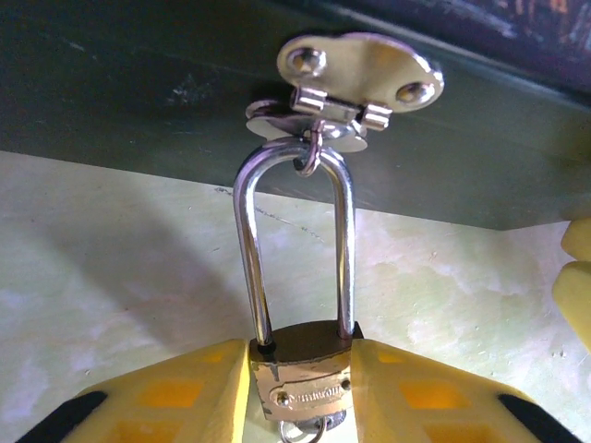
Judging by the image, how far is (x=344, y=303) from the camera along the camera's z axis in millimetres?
93

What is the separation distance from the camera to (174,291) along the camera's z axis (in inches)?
4.27

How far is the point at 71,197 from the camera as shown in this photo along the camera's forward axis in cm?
10.3

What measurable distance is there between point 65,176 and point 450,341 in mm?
142

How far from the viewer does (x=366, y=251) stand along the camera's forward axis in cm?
13.2

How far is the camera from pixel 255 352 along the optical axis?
9.4cm

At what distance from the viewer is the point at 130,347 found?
10.2cm

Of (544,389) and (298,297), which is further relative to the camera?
(544,389)

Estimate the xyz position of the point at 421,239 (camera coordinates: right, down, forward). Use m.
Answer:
(0.049, 0.007, 0.140)

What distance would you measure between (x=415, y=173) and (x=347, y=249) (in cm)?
2.7

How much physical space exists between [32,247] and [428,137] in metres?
0.105

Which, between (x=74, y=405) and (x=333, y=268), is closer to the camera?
(x=74, y=405)

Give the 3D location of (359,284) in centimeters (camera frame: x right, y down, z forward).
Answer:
(2.3, 2.3, 12.9)

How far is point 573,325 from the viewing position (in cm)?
11.1

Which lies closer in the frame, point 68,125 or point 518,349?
point 68,125

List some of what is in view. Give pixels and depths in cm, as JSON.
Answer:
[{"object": "silver shackle", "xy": [251, 249], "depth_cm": 8.5}, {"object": "hasp", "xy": [360, 74], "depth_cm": 5.4}]

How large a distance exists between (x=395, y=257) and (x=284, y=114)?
87 mm

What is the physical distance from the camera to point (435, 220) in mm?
141
